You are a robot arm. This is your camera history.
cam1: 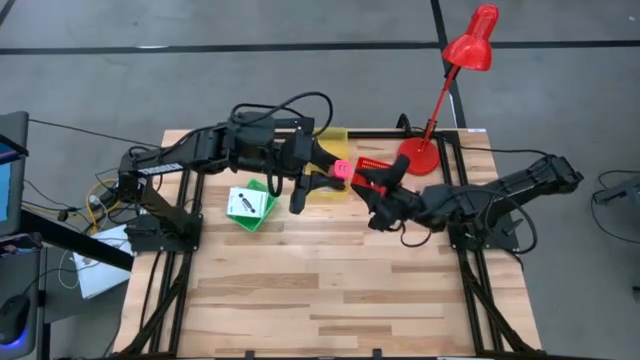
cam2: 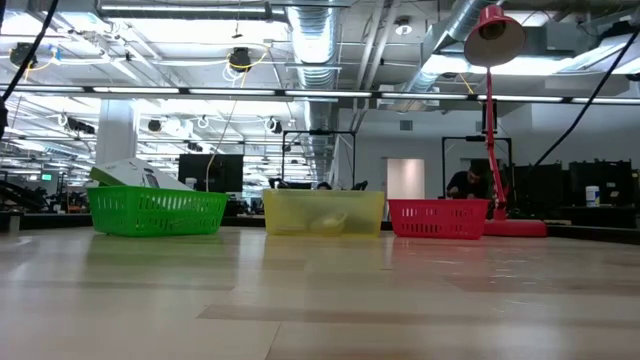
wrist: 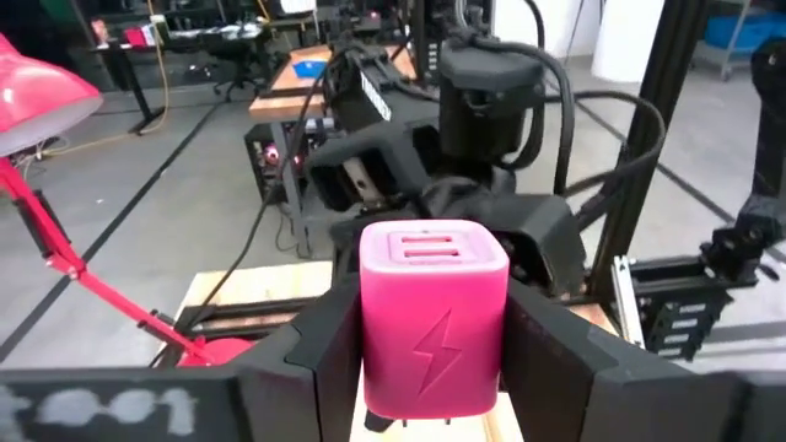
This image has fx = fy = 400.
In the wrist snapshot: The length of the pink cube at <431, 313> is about 47 mm.
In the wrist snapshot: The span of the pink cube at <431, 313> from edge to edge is 31 mm.
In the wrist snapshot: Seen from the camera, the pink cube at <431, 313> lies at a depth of 83 mm.
